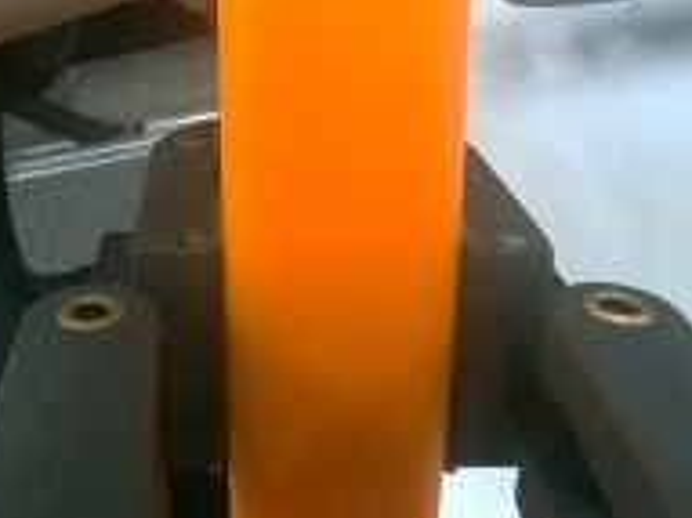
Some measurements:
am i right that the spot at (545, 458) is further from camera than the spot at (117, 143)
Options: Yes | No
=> No
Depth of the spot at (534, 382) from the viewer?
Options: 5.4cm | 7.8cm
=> 7.8cm
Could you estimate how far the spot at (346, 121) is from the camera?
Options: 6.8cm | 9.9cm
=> 6.8cm
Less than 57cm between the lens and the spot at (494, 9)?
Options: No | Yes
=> Yes
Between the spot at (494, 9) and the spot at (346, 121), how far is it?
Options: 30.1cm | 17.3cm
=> 30.1cm
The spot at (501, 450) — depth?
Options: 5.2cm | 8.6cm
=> 8.6cm
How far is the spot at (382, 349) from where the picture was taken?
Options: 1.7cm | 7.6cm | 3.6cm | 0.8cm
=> 7.6cm
